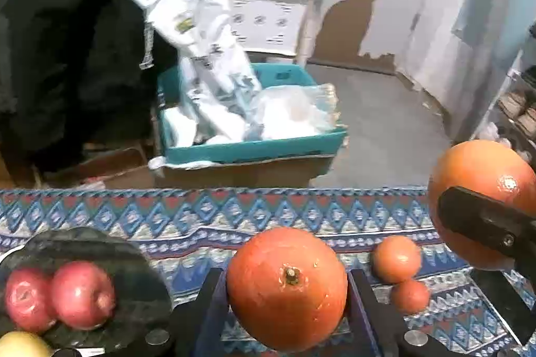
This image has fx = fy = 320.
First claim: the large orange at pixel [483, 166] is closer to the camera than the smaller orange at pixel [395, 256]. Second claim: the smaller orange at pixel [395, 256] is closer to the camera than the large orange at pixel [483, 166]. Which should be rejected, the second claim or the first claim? the second claim
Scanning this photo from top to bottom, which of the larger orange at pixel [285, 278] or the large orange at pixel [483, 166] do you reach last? the larger orange
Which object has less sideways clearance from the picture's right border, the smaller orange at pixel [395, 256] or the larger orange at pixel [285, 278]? the smaller orange
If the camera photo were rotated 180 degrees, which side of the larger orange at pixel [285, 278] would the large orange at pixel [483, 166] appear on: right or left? left
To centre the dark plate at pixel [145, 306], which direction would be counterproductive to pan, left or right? right
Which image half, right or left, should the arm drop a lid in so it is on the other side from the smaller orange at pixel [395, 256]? left
